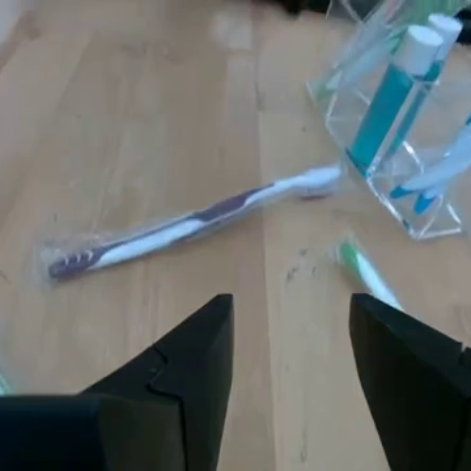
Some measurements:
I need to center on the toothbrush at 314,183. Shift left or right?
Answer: Right.
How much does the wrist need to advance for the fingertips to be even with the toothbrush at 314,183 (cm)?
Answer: ~16.7 centimetres.
